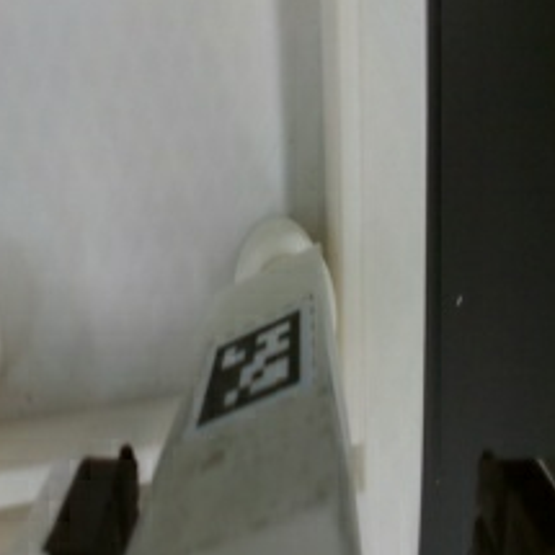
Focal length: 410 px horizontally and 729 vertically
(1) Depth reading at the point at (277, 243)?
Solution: 5 inches
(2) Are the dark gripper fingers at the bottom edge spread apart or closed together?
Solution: The gripper fingers are spread apart.
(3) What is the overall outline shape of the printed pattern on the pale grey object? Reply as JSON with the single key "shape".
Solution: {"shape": "square"}
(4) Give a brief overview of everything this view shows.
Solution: A long pale grey object with a printed label reaches up from the bottom of the view, with a rounded white part at its far end, beside a white strip or frame. Behind it is a plain pale surface, and a black area fills the right side. Dark gripper parts show at the lower left and lower right.
